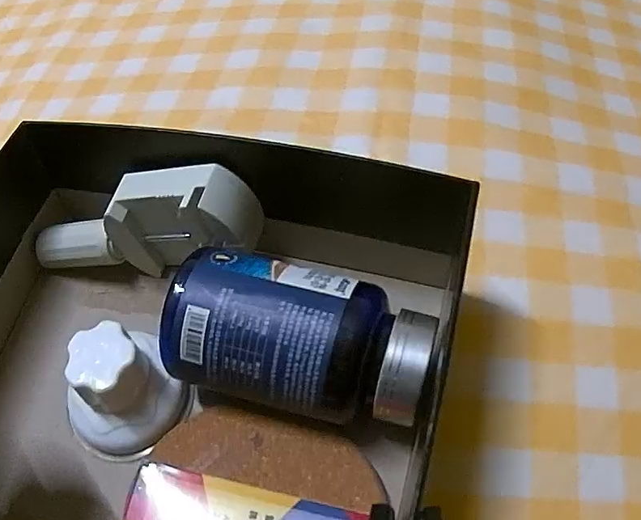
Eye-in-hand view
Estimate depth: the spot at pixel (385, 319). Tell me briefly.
That's 216 millimeters.
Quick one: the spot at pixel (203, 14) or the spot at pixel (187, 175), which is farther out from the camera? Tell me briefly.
That would be the spot at pixel (203, 14).
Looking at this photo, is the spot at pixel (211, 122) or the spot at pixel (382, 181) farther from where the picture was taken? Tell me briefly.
The spot at pixel (211, 122) is the farther one.
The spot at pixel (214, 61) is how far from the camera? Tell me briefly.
The camera is 399 millimeters from the spot at pixel (214, 61).
